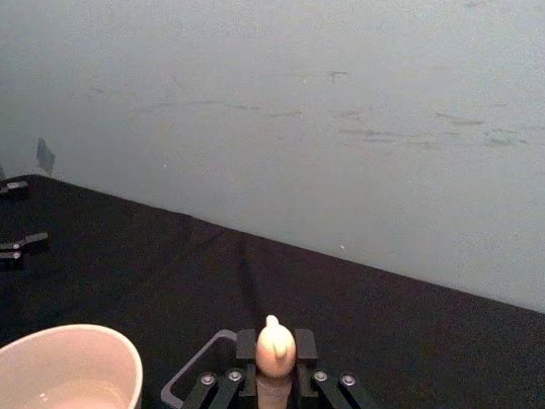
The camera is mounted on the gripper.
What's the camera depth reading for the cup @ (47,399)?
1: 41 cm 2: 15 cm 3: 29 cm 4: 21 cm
3
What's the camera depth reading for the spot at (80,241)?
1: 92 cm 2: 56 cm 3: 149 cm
2
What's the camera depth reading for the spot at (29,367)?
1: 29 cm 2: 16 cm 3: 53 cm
1
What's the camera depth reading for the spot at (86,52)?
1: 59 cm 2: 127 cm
1
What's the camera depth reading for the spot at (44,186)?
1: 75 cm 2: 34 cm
1
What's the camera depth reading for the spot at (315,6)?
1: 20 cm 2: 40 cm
2
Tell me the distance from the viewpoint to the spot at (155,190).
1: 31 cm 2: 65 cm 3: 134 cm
2
